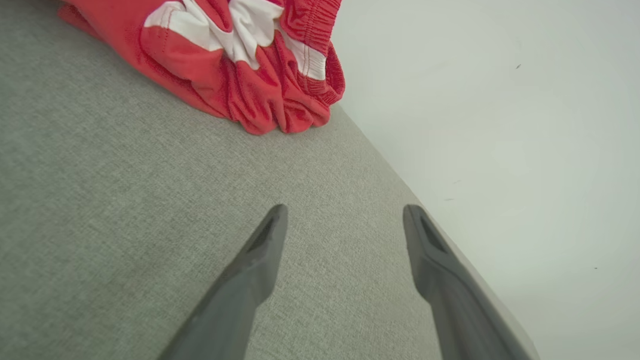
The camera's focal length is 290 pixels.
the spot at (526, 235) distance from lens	62.4 centimeters.
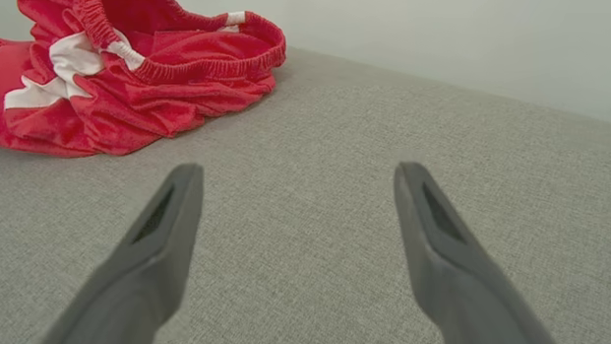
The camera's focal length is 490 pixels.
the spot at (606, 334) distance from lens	20.3 centimeters.
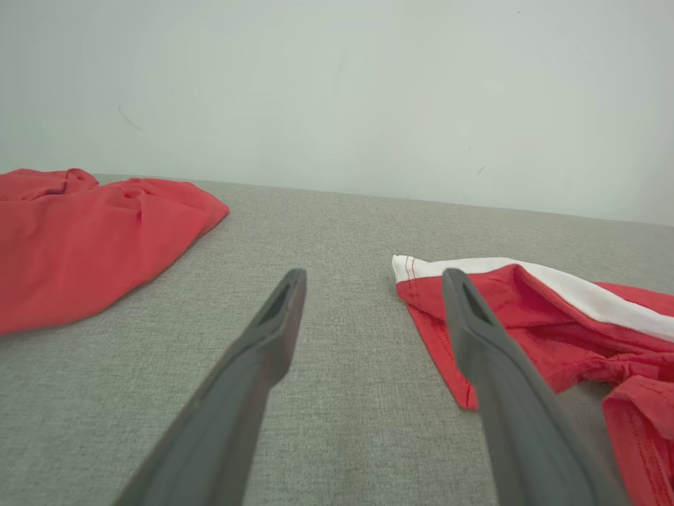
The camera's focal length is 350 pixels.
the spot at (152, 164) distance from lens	55.5 centimeters.
